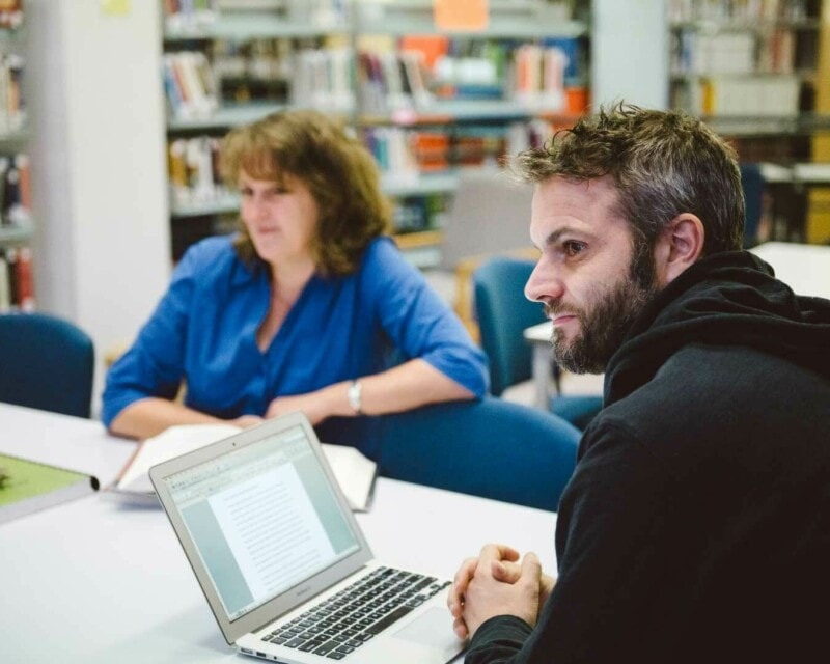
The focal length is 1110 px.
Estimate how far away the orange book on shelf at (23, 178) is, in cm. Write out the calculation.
Endpoints: (21, 153), (23, 208)
Physical size ≈ 21.3 cm
Size in the image = √((23 − 21)² + (208 − 153)²) = 55 px
Distance = focal length × physical size ÷ size in the image = 1110 × 21.3 ÷ 55 = 429.9 cm
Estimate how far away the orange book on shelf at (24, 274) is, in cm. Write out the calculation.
Endpoints: (22, 247), (26, 310)
Physical size ≈ 25.0 cm
Size in the image = √((26 − 22)² + (310 − 247)²) = 63 px
Distance = focal length × physical size ÷ size in the image = 1110 × 25.0 ÷ 63 = 440.5 cm
